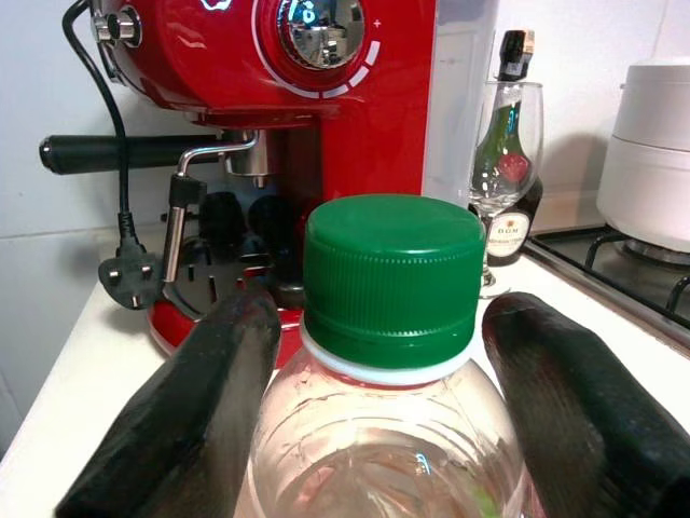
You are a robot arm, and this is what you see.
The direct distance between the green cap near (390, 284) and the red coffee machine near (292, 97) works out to 8.2 inches.
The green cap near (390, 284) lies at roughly 2.5 inches from the camera.
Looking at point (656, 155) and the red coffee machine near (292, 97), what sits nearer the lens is the red coffee machine near (292, 97).
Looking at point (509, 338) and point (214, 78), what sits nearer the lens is point (509, 338).
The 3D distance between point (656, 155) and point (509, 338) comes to 17.3 inches.
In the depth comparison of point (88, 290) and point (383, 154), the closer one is point (383, 154).
